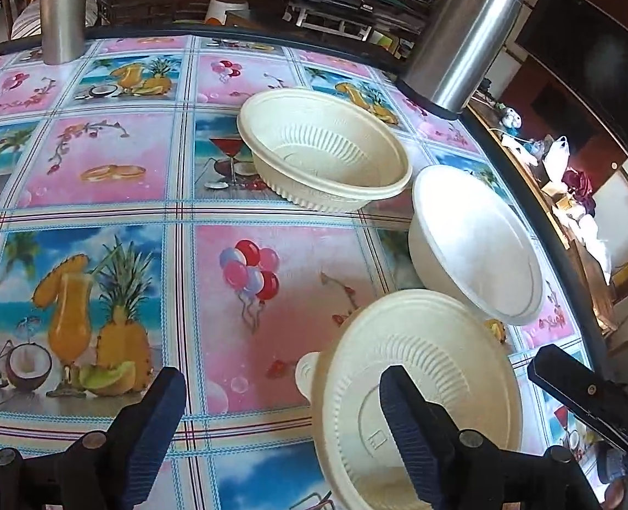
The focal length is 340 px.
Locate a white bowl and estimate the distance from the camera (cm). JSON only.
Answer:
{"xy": [475, 246], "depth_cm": 30.2}

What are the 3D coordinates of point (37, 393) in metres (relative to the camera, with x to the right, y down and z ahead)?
(-0.151, 0.074, 0.128)

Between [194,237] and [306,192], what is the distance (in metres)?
0.083

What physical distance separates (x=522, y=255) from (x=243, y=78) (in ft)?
1.187

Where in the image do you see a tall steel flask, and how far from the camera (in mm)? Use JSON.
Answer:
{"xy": [469, 27], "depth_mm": 383}

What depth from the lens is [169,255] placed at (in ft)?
0.671

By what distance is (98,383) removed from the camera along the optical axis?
0.147 metres

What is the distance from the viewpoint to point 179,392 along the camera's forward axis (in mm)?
96

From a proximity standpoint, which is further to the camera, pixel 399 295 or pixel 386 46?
pixel 386 46

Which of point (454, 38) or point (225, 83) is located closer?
point (225, 83)

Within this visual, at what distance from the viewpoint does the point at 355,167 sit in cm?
31.1

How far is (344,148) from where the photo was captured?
319 millimetres

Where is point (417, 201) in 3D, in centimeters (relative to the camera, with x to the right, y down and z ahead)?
(7.4, -3.9, 23.2)

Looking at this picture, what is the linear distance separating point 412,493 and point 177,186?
26.9cm

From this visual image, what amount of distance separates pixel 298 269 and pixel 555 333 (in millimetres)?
302

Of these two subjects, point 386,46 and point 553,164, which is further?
point 386,46

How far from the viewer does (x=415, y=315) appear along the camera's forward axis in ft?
0.639

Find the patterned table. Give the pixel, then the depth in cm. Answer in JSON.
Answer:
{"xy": [107, 180], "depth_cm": 22.2}

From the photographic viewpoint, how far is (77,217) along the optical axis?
7.71 inches

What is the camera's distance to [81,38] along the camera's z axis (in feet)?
1.002
